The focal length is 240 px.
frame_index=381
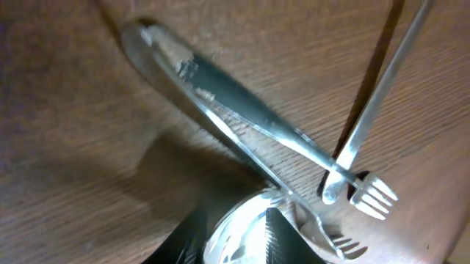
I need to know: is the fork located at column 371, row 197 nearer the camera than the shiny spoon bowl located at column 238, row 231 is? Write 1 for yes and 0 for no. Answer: 0
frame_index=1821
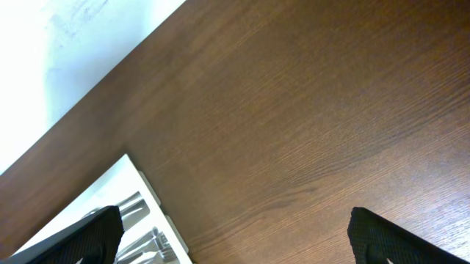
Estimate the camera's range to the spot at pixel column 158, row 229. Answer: It's roughly 45.7 cm from the lens.
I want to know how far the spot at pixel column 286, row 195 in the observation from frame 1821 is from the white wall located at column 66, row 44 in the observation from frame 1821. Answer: 45.1 cm or so.
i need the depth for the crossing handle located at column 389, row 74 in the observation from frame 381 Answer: Roughly 12.7 cm.
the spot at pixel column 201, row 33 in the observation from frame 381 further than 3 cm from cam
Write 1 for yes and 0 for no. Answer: 1
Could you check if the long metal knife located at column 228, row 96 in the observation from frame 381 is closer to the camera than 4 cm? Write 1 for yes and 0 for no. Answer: 0
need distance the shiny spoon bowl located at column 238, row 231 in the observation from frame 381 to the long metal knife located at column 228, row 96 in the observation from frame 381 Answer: 5.7 cm
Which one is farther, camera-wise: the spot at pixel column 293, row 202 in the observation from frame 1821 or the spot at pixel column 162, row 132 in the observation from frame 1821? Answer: Probably the spot at pixel column 162, row 132 in the observation from frame 1821.
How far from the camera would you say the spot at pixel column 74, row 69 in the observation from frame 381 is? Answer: 5.9 cm, roughly.
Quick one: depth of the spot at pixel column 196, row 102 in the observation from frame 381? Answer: It's 7.9 cm away.
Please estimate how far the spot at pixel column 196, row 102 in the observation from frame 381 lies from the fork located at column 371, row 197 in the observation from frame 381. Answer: Somewhere around 14.7 cm.
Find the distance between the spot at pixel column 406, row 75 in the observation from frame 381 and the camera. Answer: The depth is 13.8 cm.
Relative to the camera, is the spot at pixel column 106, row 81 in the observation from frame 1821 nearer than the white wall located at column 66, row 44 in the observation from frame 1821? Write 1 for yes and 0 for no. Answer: 0
